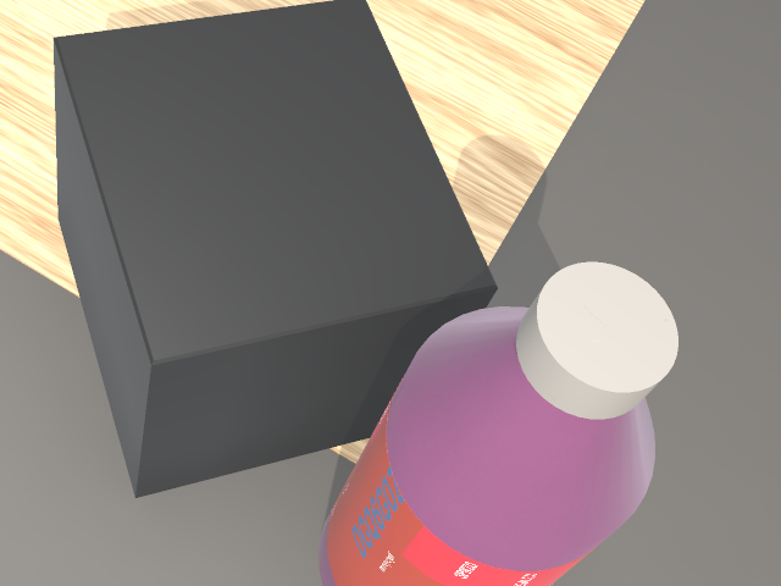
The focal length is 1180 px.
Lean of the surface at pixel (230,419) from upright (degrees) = 0
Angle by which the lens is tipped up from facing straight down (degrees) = 33
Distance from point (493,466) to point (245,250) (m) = 0.091
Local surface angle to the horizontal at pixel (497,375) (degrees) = 60
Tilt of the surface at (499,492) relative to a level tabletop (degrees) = 60
